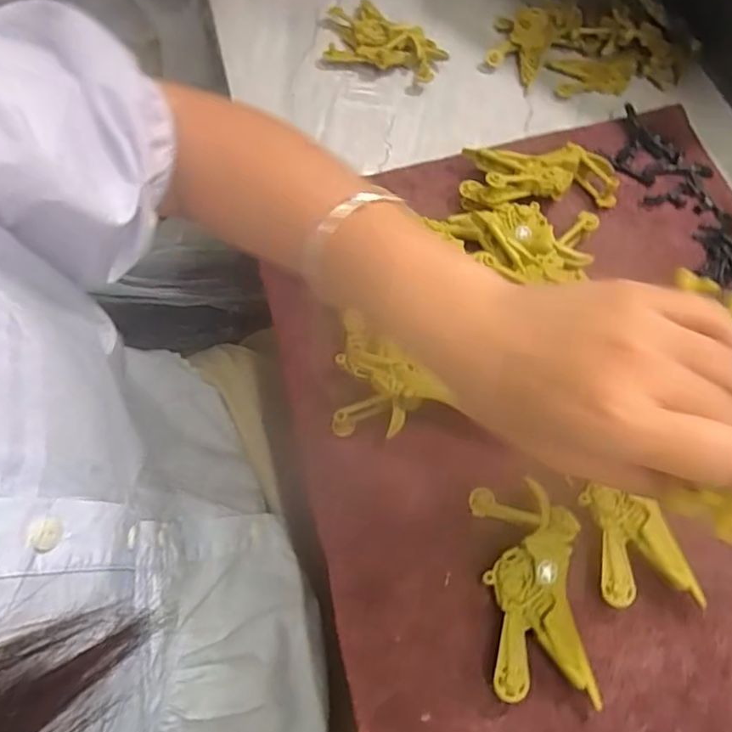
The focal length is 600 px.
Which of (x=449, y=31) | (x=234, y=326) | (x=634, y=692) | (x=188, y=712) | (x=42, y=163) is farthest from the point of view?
(x=234, y=326)

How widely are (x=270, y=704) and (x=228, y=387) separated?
0.254 m

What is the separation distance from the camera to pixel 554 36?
1.554 ft

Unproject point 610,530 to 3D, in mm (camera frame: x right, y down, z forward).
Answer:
(130, 85, 312)

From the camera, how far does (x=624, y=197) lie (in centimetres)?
41.2

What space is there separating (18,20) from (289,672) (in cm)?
40.0

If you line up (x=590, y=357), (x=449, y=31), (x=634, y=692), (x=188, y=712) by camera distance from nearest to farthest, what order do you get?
(x=590, y=357)
(x=634, y=692)
(x=188, y=712)
(x=449, y=31)

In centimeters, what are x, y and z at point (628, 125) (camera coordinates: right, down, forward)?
(20.3, -18.6, 43.3)

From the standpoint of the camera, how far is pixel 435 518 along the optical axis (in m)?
0.338

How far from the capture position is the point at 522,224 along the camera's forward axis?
1.281ft

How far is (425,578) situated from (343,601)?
44 millimetres

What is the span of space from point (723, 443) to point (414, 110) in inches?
14.95

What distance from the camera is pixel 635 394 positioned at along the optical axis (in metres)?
0.187

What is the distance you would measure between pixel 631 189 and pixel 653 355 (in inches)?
10.61

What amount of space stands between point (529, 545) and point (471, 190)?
0.772 feet

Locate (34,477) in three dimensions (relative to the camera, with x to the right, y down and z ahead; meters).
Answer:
(-0.121, 0.040, 0.239)

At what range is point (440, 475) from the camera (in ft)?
1.135

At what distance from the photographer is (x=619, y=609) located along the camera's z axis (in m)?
0.299

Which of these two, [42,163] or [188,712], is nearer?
[42,163]

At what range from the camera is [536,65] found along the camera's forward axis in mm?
462

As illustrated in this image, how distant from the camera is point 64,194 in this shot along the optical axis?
24.4 cm

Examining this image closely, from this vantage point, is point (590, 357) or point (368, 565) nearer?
point (590, 357)

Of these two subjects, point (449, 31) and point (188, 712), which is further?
point (449, 31)
